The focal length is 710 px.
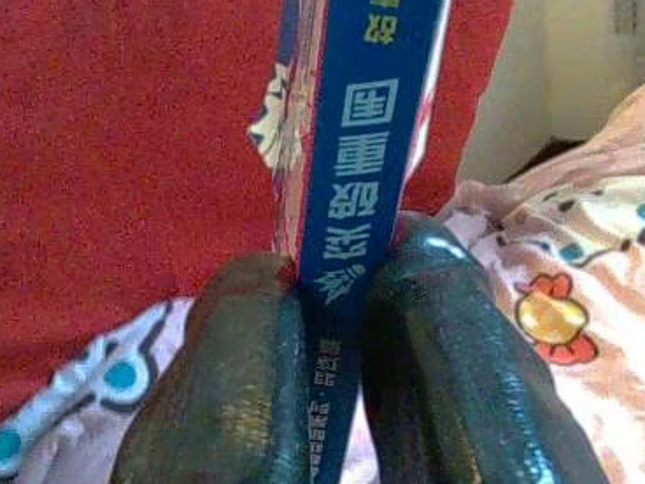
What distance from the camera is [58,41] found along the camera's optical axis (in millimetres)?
396

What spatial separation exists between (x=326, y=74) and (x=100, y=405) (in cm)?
49.3

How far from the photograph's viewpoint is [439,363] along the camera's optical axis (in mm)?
67

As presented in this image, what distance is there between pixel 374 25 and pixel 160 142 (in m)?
0.440

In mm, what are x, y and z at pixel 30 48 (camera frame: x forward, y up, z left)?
(387, 107, 163)

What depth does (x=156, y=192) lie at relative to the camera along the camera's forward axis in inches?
20.13

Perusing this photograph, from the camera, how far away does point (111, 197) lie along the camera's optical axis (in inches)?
19.06

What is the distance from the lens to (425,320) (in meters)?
0.073

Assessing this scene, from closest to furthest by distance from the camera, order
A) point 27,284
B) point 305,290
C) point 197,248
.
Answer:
point 305,290
point 27,284
point 197,248

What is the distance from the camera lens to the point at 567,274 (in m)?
0.672

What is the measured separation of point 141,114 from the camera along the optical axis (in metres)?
0.461

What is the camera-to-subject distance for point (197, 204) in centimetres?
55.1

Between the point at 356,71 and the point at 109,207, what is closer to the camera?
the point at 356,71

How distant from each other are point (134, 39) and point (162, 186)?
0.389 ft

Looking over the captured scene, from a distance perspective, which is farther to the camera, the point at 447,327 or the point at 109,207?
the point at 109,207

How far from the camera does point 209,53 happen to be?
1.556 feet

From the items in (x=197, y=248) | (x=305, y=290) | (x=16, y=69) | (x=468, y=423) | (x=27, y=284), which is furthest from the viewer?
(x=197, y=248)

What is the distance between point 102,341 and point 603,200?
0.533 meters

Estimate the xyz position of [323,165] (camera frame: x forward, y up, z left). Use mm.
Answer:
(73, 8, 0)

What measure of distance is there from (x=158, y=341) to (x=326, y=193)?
1.668 ft

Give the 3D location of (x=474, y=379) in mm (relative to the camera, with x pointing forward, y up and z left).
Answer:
(64, -13, -14)

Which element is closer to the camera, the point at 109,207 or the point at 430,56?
the point at 430,56

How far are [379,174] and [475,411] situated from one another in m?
0.027
